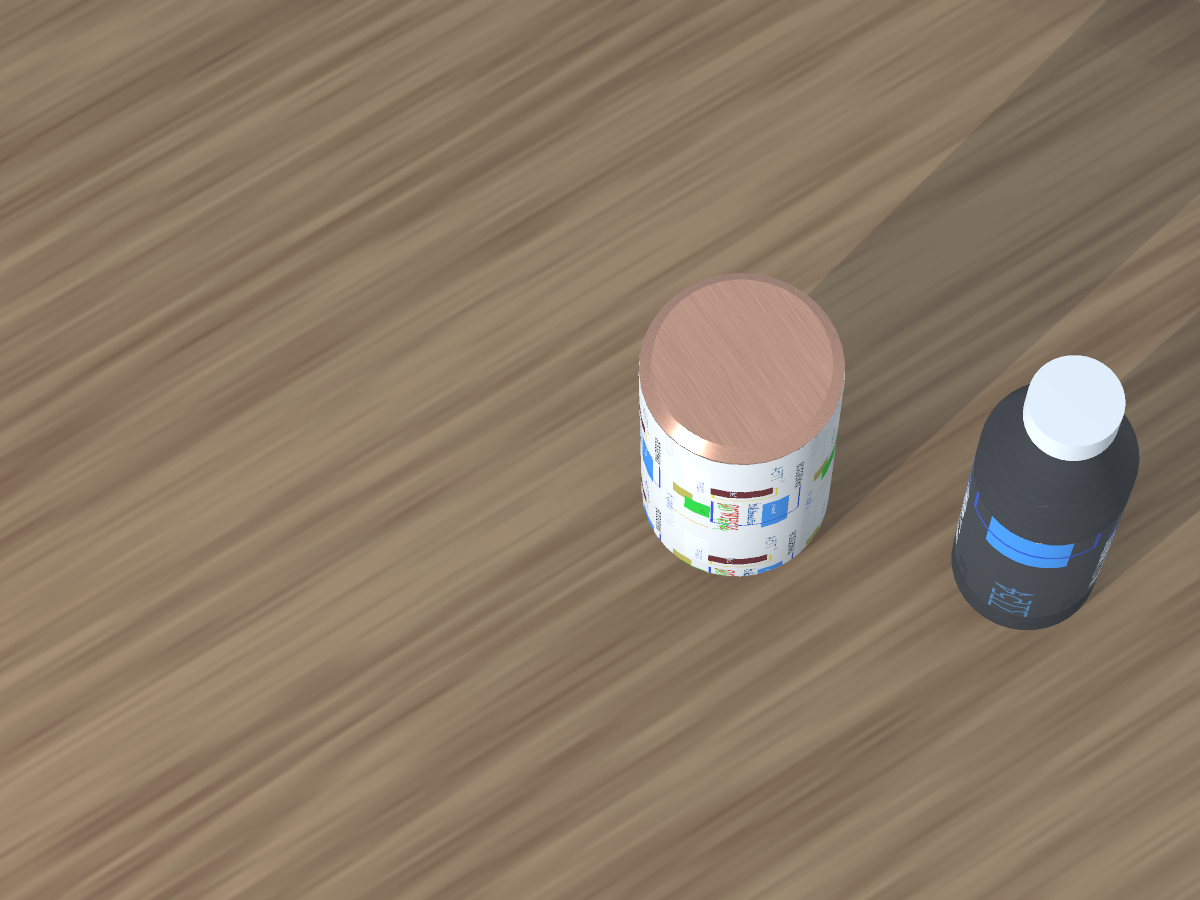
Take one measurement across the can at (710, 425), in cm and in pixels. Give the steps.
True span: about 6.4 cm
Edge pixels: (640, 425), (838, 425)
Span in the image = 838 - 640 = 198 px
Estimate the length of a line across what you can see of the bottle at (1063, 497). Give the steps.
True span: about 5.0 cm
Edge pixels: (972, 467), (1121, 516)
Span in the image = sqrt((1121 - 972)^2 + (516 - 467)^2) = 157 px
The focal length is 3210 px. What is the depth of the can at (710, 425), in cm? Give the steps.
Distance from the camera = focal length * true span / span in the image = 3210 * 6.4 / 198 = 103.8 cm
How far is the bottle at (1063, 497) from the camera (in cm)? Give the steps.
Distance from the camera = focal length * true span / span in the image = 3210 * 5.0 / 157 = 102.2 cm
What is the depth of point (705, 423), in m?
1.017
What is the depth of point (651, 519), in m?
1.122
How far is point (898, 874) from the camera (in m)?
1.089
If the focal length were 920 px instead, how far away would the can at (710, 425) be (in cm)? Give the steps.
Distance from the camera = focal length * true span / span in the image = 920 * 6.4 / 198 = 29.7 cm
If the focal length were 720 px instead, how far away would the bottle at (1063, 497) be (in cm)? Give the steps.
Distance from the camera = focal length * true span / span in the image = 720 * 5.0 / 157 = 22.9 cm
